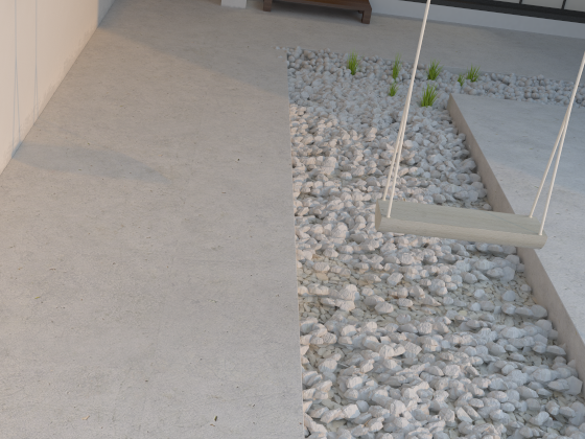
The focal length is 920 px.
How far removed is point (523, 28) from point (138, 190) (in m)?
4.03

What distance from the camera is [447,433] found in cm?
242

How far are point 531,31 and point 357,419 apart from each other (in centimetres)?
478

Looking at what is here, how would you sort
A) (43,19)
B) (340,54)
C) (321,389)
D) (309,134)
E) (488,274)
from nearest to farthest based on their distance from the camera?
(321,389)
(488,274)
(43,19)
(309,134)
(340,54)

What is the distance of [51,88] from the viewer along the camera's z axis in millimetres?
4111

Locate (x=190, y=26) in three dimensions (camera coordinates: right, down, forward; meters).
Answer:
(-0.61, -1.14, 5.51)

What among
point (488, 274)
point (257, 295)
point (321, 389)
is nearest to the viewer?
point (321, 389)

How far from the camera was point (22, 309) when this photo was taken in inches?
101

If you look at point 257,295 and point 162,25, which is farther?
point 162,25

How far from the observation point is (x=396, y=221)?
2527 millimetres

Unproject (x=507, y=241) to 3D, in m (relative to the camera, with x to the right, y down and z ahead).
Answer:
(0.59, 0.06, 2.57)

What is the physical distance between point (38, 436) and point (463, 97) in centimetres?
322

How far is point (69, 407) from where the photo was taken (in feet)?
7.27

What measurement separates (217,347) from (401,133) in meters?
0.77

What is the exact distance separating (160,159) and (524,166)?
154 centimetres

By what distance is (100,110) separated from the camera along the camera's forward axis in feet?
13.3

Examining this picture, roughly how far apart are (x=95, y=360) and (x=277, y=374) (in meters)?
0.48

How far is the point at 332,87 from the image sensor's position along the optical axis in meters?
4.89

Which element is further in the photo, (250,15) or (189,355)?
(250,15)

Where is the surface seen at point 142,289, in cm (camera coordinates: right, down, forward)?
(-45, 21, 276)

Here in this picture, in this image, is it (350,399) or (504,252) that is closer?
(350,399)

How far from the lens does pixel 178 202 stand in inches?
131

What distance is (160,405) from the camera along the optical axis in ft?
7.45
